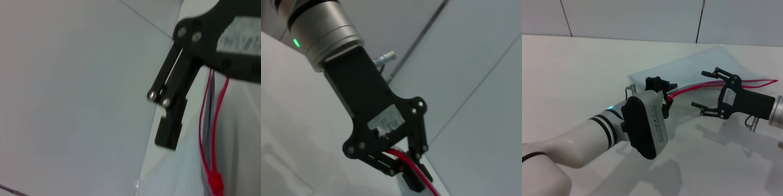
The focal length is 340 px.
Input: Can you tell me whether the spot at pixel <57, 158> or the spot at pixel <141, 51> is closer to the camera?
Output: spot at pixel <57, 158>
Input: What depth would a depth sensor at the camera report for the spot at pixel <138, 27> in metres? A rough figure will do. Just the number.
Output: 0.56
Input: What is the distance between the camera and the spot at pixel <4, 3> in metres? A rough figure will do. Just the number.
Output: 0.44
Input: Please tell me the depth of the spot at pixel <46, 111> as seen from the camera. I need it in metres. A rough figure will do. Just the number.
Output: 0.43
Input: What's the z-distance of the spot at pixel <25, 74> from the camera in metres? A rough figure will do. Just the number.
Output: 0.43
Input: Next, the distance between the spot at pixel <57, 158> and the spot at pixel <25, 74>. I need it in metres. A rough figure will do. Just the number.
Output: 0.11
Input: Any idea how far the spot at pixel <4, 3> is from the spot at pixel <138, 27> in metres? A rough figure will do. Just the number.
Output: 0.21
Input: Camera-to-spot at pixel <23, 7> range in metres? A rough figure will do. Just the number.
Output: 0.45
